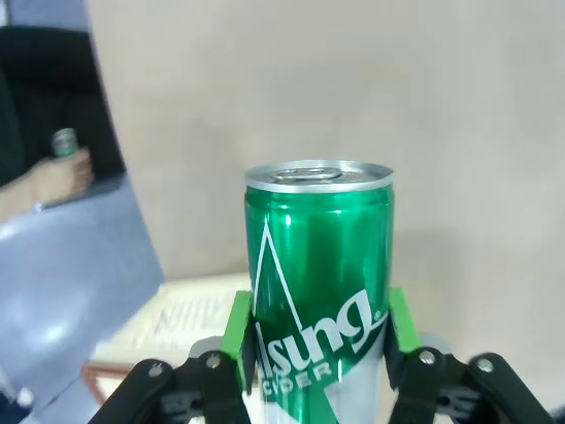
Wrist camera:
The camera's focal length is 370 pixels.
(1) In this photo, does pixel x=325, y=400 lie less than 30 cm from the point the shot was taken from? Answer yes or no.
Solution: Yes.
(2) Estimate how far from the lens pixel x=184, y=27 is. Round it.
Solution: Approx. 40 cm.
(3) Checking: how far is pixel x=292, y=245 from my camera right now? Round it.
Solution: Approx. 11 cm.
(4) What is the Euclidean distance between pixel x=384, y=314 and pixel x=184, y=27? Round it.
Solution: Approx. 41 cm.
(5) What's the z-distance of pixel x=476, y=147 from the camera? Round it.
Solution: Approx. 38 cm.
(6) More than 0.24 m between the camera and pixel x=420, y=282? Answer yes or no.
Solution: Yes.
